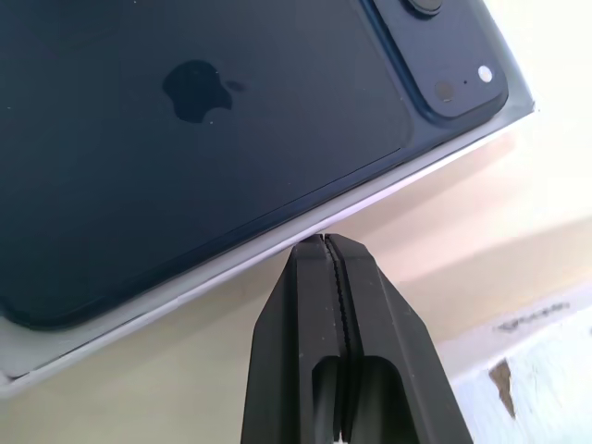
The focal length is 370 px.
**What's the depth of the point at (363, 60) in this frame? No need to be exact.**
roughly 107 millimetres

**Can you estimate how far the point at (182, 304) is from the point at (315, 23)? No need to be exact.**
roughly 85 millimetres

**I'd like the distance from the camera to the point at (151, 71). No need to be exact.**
roughly 90 millimetres

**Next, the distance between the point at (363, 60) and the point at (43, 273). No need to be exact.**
roughly 102 millimetres

